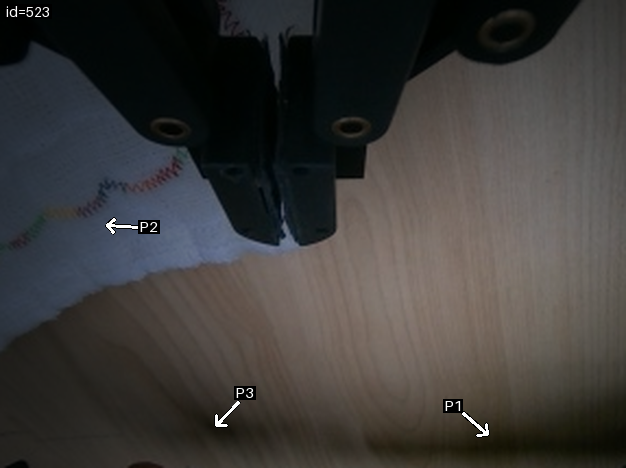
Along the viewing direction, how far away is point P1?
21.2cm

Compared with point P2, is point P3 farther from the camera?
yes

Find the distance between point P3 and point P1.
13.3cm

